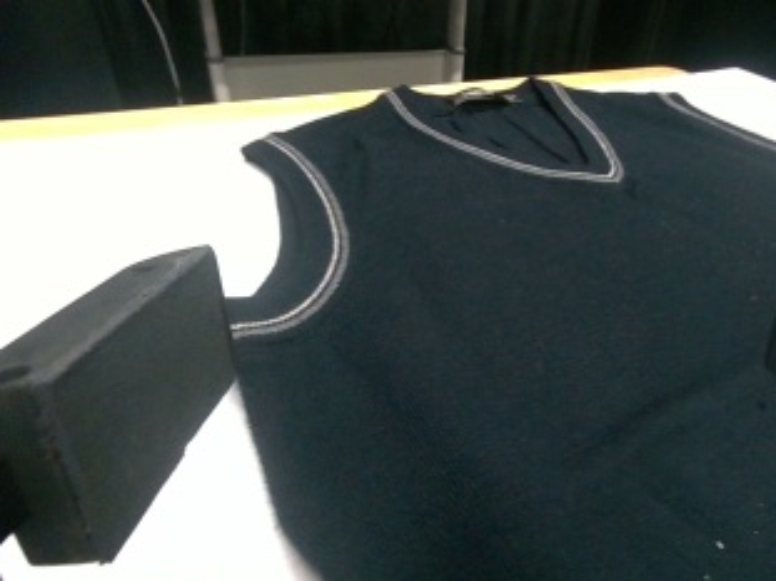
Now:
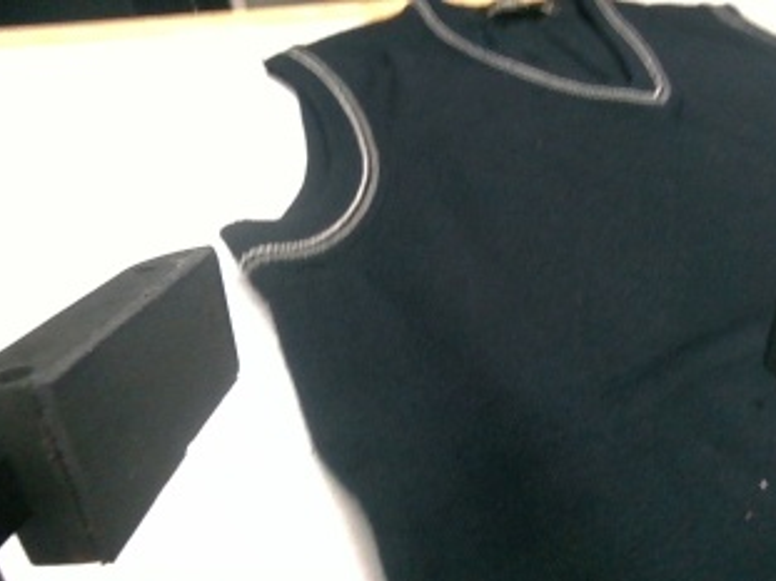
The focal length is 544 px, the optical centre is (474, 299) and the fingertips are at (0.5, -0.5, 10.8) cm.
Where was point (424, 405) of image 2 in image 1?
[387, 476]
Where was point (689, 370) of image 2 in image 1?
[646, 434]
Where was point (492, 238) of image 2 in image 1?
[457, 311]
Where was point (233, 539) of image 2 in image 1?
out of view
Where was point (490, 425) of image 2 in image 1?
[451, 494]
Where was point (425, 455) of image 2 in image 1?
[387, 526]
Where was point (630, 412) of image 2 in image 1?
[588, 477]
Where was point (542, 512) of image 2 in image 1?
[503, 580]
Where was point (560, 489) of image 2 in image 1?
[520, 557]
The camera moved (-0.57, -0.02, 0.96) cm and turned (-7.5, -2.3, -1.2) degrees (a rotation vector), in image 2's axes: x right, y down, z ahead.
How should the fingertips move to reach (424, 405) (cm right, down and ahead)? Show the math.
Same point in image 1: (387, 476)
Lens distortion: small
Corrected for the turn = (387, 476) rotated by (7.5, 2.3, 1.2) degrees = (409, 398)
Disparity in x = 409 - 424 = -15 px
Pixels from centre = 409 - 474 = -65 px
Depth = (focal length × move right - pixels from centre × move ahead) / disparity = (544 × (-0.57) - (-65) × 0.96) / (-15) = (-310.08 - (-62.4)) / (-15) = -247.68 / (-15) = 16.5 cm
Right of the camera = (x - centre x) × depth / focal length = (424 - 474) × 16.5 / 544 = -1.5 cm
Down from the camera = (y - centre y) × depth / focal length = (405 - 299) × 16.5 / 544 = 3.2 cm
From the fingertips = (right, down, depth) - fingertips = (-1.5, 3.2, 16.5) - (0.5, -0.5, 10.8) = (-2.0, 3.7, 5.7) cm
Between the fingers? no
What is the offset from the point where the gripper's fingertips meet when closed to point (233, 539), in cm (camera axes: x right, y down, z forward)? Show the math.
Same point in image 1: out of view, so can't triangulate
Estimated depth ≈ 13.6 cm
Right of the camera = (x - centre x) × depth / focal length = (233 - 474) × 13.6 / 544 = -6.0 cm
Down from the camera = (y - centre y) × depth / focal length = (539 - 299) × 13.6 / 544 = 6.0 cm
From the fingertips = (right, down, depth) - fingertips = (-6.0, 6.0, 13.6) - (0.5, -0.5, 10.8) = (-6.5, 6.5, 2.8) cm
Between the fingers? no
